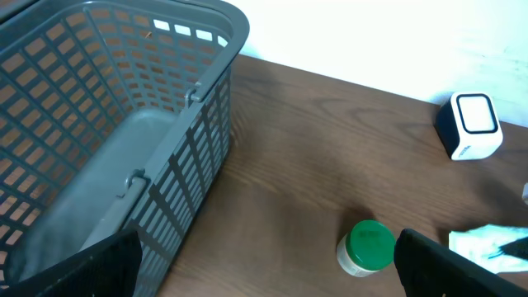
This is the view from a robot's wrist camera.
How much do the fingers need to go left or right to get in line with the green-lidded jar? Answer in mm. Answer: Right by 140 mm.
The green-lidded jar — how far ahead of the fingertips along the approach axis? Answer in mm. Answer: 204 mm.
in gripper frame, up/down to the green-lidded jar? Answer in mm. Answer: Down by 216 mm.
